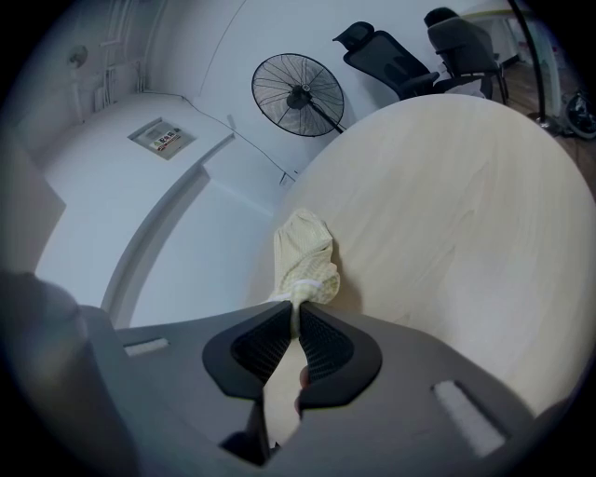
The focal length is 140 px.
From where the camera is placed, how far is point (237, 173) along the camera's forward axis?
1290 mm

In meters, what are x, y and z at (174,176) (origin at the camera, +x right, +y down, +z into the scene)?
(-0.942, -0.423, 0.820)

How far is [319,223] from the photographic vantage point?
32.9 centimetres

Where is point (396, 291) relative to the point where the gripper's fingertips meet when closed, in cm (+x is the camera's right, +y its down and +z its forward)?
(12.7, 1.9, 3.9)

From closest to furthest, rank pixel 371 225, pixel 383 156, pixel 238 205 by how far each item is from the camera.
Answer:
1. pixel 371 225
2. pixel 383 156
3. pixel 238 205

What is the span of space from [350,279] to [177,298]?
107.0cm

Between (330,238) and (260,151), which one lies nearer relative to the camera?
(330,238)

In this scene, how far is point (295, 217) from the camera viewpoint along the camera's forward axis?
41.1 centimetres

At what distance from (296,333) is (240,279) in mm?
1064

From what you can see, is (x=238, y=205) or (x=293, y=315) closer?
(x=293, y=315)

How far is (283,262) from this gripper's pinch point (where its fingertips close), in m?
0.279

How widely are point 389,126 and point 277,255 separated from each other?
48.5 cm

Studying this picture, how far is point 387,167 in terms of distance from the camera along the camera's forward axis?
0.799 ft

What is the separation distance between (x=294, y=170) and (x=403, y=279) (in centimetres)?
176.0

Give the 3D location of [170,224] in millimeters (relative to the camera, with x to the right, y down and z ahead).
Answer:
(-946, -61, 829)

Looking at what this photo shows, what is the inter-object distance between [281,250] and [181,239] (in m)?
0.913

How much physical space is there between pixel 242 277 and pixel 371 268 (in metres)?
1.050

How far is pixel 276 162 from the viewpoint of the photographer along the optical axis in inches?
63.27

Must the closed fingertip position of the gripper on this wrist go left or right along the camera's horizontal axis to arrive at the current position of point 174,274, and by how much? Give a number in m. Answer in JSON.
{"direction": "left", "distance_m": 0.830}

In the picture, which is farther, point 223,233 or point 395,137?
point 223,233

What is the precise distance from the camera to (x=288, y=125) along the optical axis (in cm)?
87.6

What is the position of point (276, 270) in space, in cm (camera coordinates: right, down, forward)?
(-6.5, 11.0, 39.1)

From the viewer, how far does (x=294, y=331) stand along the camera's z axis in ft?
0.325

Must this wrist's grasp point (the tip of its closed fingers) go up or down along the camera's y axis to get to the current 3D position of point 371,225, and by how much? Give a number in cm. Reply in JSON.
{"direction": "up", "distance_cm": 6.4}

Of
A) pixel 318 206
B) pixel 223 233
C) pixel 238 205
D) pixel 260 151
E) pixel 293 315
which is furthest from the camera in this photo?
pixel 260 151

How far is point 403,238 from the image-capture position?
16.7cm

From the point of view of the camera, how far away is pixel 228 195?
1.214 m
